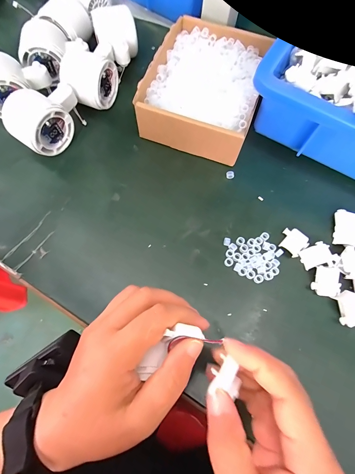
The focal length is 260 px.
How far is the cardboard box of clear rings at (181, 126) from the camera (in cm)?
33.0
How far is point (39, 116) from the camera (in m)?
0.276
